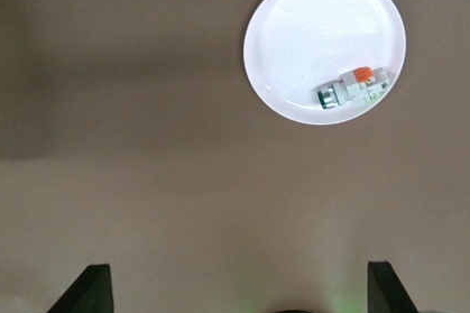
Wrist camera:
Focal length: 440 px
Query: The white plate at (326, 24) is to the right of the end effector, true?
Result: yes
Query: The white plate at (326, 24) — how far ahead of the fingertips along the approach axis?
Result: ~0.344m
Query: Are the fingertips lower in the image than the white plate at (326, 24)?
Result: yes
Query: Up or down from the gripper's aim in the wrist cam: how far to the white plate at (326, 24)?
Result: up: 0.121m
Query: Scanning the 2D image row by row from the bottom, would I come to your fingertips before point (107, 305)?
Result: no
